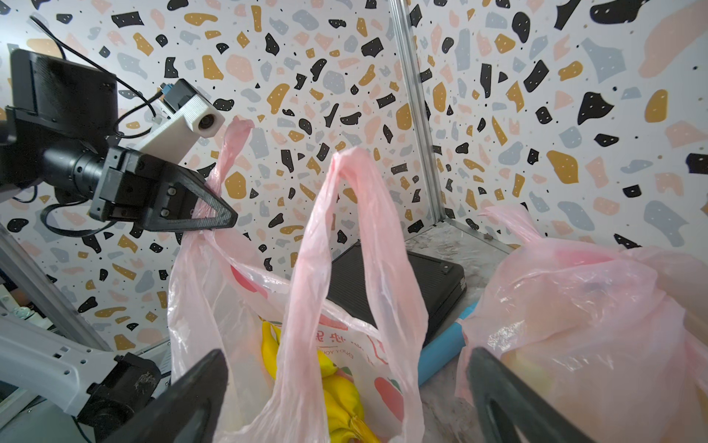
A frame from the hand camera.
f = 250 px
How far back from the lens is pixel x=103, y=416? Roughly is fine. Looking through the camera, pixel x=103, y=416 is about 14 in away.
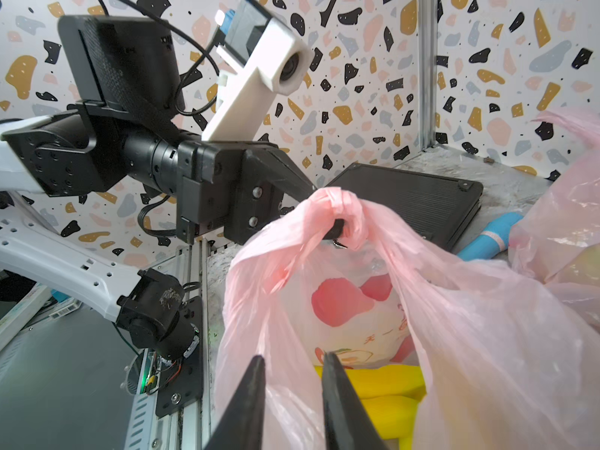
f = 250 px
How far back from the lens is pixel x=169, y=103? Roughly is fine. Looking through the camera, pixel x=169, y=103 is about 8 in away.
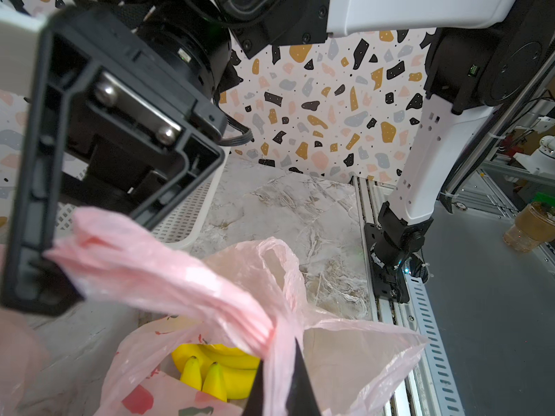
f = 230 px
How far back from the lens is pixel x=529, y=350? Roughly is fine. Looking through the camera, pixel x=529, y=350 is about 17 in away.
